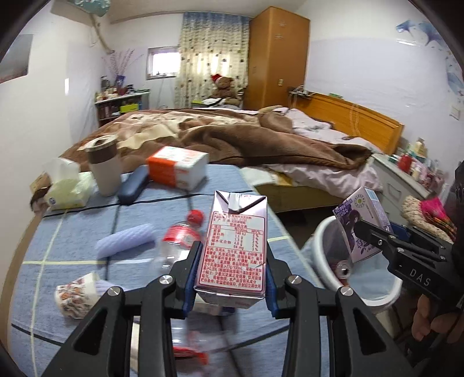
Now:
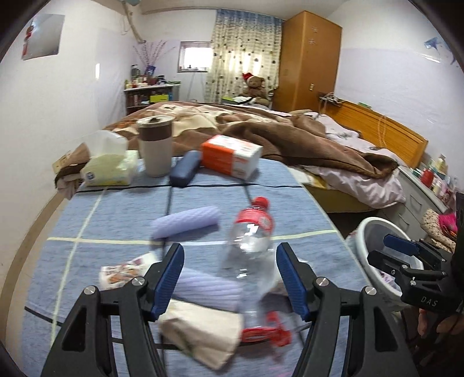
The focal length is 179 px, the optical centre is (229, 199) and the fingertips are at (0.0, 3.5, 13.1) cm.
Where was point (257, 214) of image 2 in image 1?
[181, 232]
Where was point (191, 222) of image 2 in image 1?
[127, 241]
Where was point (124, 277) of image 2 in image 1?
[71, 294]
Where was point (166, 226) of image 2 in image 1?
[106, 247]
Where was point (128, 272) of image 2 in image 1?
[73, 290]
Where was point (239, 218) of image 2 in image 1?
[165, 236]
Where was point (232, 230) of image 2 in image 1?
[164, 247]
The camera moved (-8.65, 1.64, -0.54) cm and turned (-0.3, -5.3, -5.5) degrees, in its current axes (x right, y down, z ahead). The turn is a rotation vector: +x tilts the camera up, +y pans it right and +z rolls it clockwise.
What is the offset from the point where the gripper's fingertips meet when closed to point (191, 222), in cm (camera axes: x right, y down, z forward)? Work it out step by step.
Match in image 1: (127, 241)
Lens distortion: too large to triangulate
Depth ≈ 26.5 cm
Right of the camera = (x - centre x) · depth / focal length = (191 - 229) · 26.5 / 179 = -5.6 cm
Down from the camera = (y - centre y) · depth / focal length = (222 - 199) · 26.5 / 179 = 3.4 cm
Offset = (right, down, depth) - fingertips = (-5.6, 3.4, 26.5) - (0.0, 3.5, 13.1) = (-5.6, -0.1, 13.4) cm
Between the fingers? no
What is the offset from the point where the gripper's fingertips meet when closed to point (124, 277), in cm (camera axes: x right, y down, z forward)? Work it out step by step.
Match in image 1: (71, 294)
Lens distortion: too large to triangulate
Depth ≈ 16.3 cm
Right of the camera ≈ -11.9 cm
Down from the camera ≈ 8.8 cm
Offset = (right, down, depth) - fingertips = (-11.9, 8.8, 16.3) - (0.0, 3.5, 13.1) = (-11.9, 5.3, 3.2) cm
Between the fingers? no
